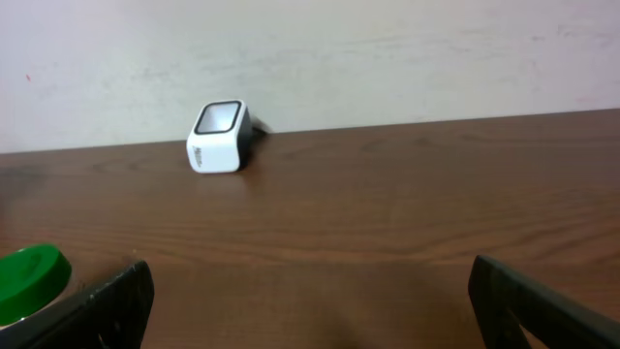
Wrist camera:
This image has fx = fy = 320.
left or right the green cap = left
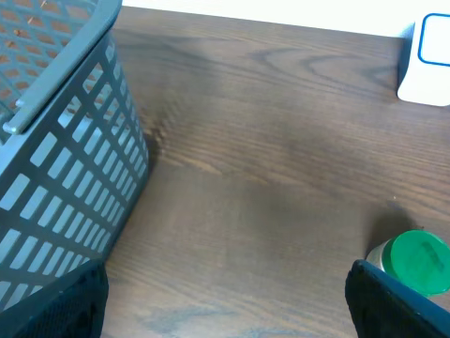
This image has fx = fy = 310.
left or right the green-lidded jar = right
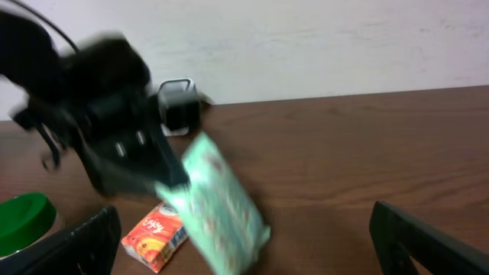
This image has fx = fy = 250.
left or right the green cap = left
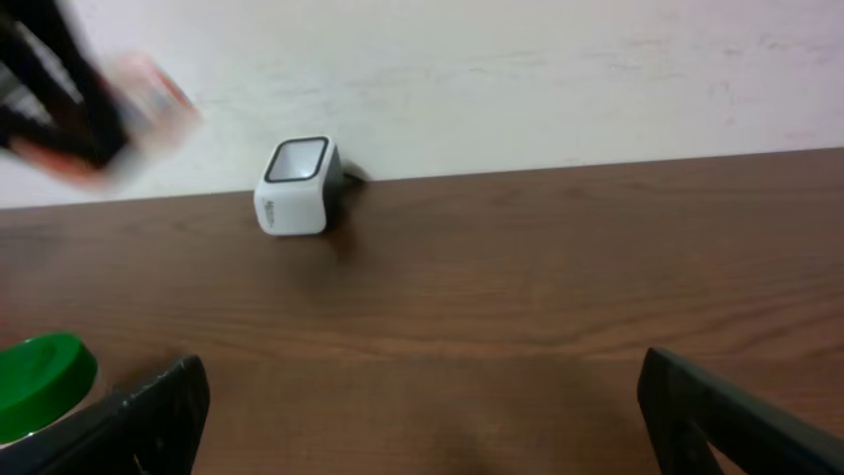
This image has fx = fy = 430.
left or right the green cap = left
